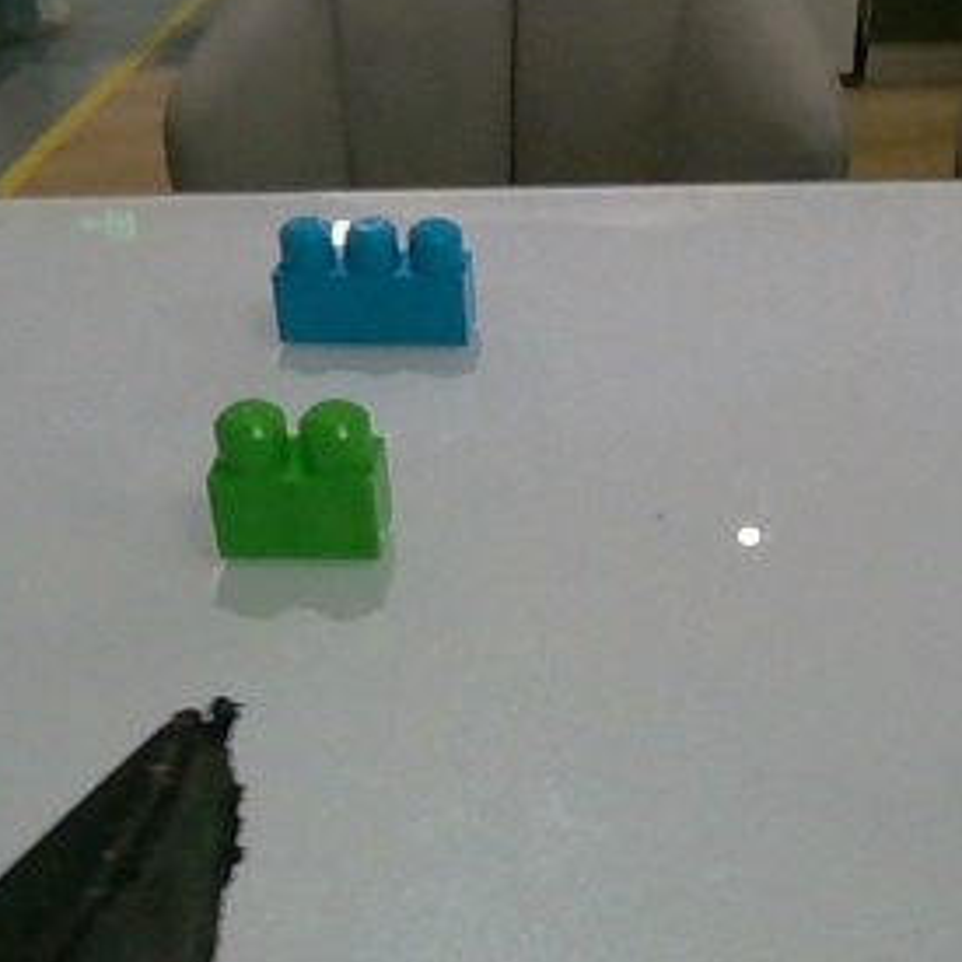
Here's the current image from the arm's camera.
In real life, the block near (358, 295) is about 9.7 cm long.
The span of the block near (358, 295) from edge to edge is 6.3 cm.
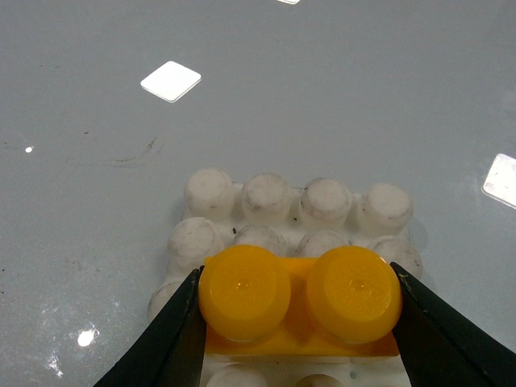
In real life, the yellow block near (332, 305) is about 5.2 cm long.
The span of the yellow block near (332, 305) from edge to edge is 2.8 cm.
